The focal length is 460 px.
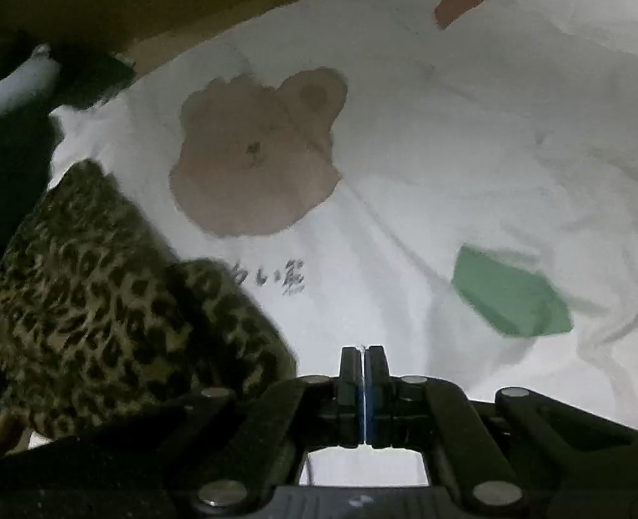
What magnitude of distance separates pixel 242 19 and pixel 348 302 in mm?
423

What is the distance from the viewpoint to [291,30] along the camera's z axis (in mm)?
447

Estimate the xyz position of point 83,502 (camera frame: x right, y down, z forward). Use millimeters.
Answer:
(-33, 33, 53)

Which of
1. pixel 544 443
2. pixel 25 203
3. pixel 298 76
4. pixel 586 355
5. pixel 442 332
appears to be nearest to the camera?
pixel 544 443

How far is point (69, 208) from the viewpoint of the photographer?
0.416 m

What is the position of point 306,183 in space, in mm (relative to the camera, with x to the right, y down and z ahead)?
(-10, -55, 347)

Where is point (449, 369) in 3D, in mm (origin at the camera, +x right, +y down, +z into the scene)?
(70, 60, 249)

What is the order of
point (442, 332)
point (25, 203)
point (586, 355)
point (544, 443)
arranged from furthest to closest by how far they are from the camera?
point (25, 203), point (442, 332), point (586, 355), point (544, 443)

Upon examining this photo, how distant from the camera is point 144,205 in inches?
17.24

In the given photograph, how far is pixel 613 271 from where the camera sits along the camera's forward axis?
219 millimetres

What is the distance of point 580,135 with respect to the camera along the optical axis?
0.840ft

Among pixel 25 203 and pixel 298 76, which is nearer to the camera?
pixel 298 76

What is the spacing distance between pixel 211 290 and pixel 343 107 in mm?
172

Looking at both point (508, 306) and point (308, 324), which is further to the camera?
point (308, 324)

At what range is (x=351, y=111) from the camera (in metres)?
0.355

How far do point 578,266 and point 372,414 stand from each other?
0.189m

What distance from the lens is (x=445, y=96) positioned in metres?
0.318

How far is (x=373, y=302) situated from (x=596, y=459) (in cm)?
22.6

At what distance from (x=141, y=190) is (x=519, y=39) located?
368mm

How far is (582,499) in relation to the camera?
1.99 inches

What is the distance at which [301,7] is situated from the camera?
0.460 m

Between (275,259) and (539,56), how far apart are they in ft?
0.781

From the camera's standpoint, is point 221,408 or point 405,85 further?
point 405,85
